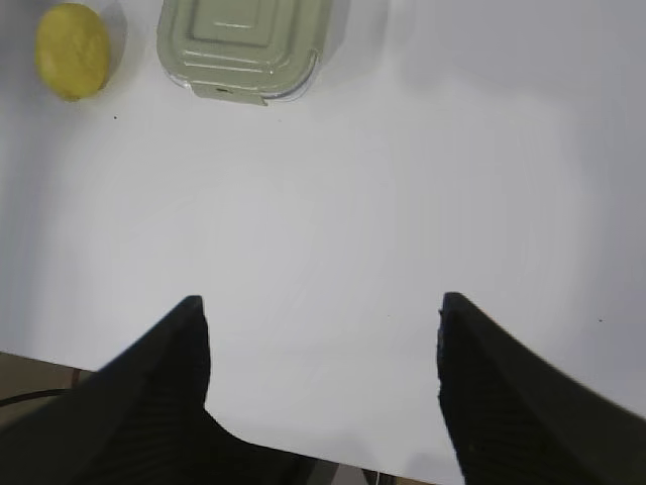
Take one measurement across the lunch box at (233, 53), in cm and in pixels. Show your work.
Real size ~ 10.2 cm
Opposite edges: (157, 53), (323, 53)
Apparent size = 323 - 157 = 166 px
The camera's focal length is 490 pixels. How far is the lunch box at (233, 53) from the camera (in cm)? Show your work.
Depth = focal length * real size / apparent size = 490 * 10.2 / 166 = 30.1 cm
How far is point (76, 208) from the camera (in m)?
0.37
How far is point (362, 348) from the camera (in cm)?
32.3
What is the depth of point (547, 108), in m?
0.32
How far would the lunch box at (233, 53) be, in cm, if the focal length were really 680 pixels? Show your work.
Depth = focal length * real size / apparent size = 680 * 10.2 / 166 = 41.8 cm
